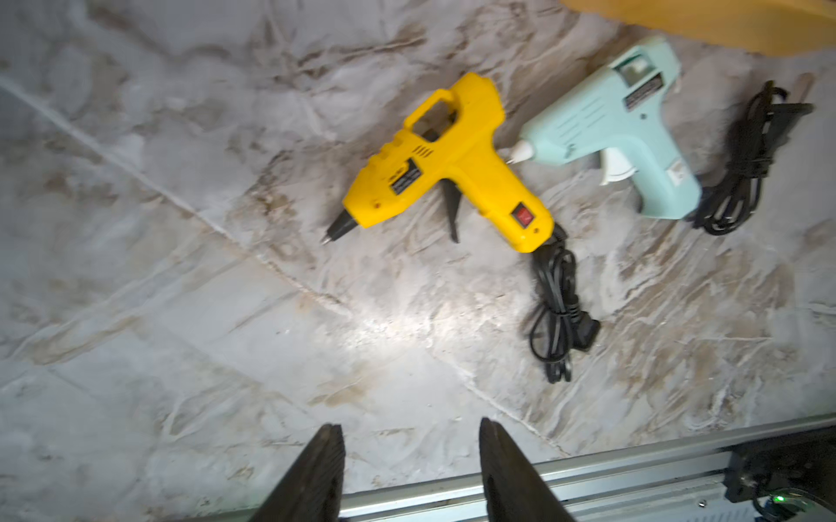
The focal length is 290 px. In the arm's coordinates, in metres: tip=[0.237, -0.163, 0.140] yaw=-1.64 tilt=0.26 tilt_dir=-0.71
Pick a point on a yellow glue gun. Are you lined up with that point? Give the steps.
Yellow glue gun: pixel (457, 160)
Spot straight below the gripper: (386, 296)
Error right in the picture ~ 0.043 m
Error up in the picture ~ 0.087 m
Picture right, in the arm's axes = (cos(yaw), sin(yaw)) = (cos(-1.64), sin(-1.64)) = (-0.069, -0.998)
Picture up, in the arm's axes = (-sin(yaw), cos(yaw)) = (0.998, -0.069)
Move = error right * picture right + error up * picture up = 0.043 * (-0.069, -0.998) + 0.087 * (0.998, -0.069) = (0.084, -0.049) m
Target = tip + move = (0.237, -0.163) + (0.084, -0.049) = (0.321, -0.212) m
Length of the move = sqrt(0.084**2 + (-0.049)**2) = 0.097 m
Lined up (within 0.02 m)? 0.097 >= 0.02, so no
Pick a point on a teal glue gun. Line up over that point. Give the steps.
Teal glue gun: pixel (608, 115)
Spot straight below the gripper: (386, 296)
Error right in the picture ~ 0.134 m
Error up in the picture ~ 0.112 m
Picture right, in the arm's axes = (cos(yaw), sin(yaw)) = (cos(-1.64), sin(-1.64)) = (-0.069, -0.998)
Picture up, in the arm's axes = (-sin(yaw), cos(yaw)) = (0.998, -0.069)
Move = error right * picture right + error up * picture up = 0.134 * (-0.069, -0.998) + 0.112 * (0.998, -0.069) = (0.103, -0.141) m
Target = tip + move = (0.237, -0.163) + (0.103, -0.141) = (0.340, -0.304) m
Length of the move = sqrt(0.103**2 + (-0.141)**2) = 0.175 m
Lined up already (within 0.02 m)? 0.175 >= 0.02, so no
